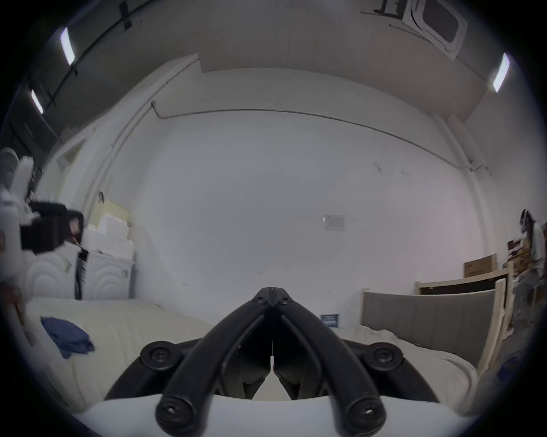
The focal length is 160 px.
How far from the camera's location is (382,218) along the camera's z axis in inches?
60.60

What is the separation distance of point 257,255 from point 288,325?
1.330 meters

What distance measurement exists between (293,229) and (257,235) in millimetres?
323

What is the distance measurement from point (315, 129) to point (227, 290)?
2.202 m

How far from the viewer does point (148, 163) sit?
1.681m

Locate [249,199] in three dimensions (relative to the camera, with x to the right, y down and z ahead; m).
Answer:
(-0.227, -0.181, 1.536)

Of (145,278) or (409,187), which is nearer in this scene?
(145,278)

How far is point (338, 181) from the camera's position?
1661mm

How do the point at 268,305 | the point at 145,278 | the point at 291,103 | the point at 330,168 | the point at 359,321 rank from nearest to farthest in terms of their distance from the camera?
the point at 268,305, the point at 359,321, the point at 145,278, the point at 330,168, the point at 291,103

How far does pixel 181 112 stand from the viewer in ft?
6.661

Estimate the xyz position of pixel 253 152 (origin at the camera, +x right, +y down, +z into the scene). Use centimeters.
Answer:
(-23.4, -75.6, 174.3)

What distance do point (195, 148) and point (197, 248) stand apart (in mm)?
1250

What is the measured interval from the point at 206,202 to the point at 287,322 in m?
1.603

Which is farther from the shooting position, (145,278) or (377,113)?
(377,113)

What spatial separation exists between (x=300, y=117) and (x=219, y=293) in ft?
7.905

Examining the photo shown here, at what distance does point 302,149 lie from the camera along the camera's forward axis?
5.895ft

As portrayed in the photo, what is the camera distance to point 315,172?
1.685m

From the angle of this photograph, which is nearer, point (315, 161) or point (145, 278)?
point (145, 278)

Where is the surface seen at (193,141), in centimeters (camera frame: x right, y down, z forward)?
(-105.2, -101.9, 180.5)

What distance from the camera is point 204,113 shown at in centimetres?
204.0

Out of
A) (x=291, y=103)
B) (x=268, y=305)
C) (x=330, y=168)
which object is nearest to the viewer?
(x=268, y=305)

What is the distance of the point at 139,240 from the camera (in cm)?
133.3

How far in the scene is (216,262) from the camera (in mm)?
1320
